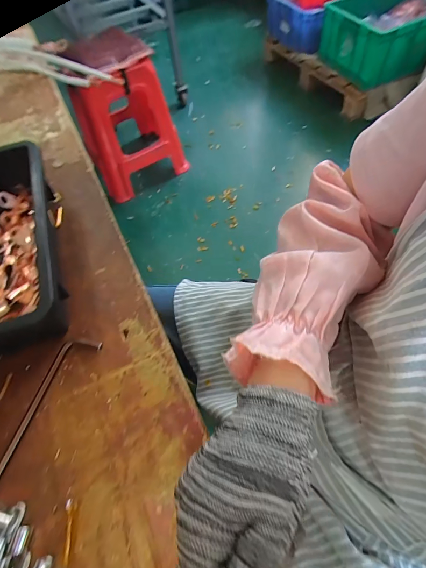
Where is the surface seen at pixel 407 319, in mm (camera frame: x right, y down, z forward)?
(111, 20, 178)

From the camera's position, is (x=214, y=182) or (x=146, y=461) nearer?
(x=146, y=461)

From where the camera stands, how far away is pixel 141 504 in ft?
0.764

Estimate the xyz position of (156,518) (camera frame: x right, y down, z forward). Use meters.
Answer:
(-0.041, 0.170, 0.228)

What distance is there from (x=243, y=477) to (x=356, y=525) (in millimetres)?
229

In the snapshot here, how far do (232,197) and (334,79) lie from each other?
941 mm

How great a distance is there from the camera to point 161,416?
0.262 meters

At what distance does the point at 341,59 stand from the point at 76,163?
1.651m

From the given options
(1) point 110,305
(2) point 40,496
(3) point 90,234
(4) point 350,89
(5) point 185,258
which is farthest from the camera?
(4) point 350,89

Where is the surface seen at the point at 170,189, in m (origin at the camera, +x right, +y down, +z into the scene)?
(-0.203, -0.456, 1.505)

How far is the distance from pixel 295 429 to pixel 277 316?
7.9 cm

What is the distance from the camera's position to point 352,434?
0.899ft

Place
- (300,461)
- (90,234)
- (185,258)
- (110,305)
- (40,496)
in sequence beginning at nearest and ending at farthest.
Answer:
1. (300,461)
2. (40,496)
3. (110,305)
4. (90,234)
5. (185,258)

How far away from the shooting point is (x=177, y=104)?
1898 millimetres

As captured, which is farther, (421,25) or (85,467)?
(421,25)

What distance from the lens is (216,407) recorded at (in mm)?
423

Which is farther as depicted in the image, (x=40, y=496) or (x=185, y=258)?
(x=185, y=258)

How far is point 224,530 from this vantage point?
0.145 m

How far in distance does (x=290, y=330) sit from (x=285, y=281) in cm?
4.4

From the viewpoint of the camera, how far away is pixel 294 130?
1.635 metres

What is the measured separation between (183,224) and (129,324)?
1.115m

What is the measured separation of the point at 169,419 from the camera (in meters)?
0.261

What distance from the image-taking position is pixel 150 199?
57.51 inches
